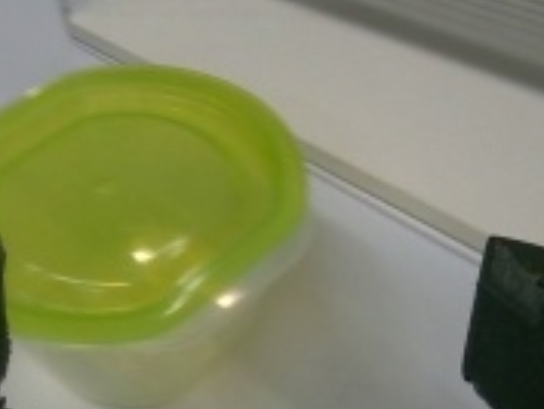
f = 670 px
In this image, the depth of the yellow-green lid at pixel [118, 198] is roughly 180 mm.
In camera coordinates, the point at [152, 253] has a depth of 166 mm.
As far as I can tell, the point at [35, 186] is 183 mm from the camera.
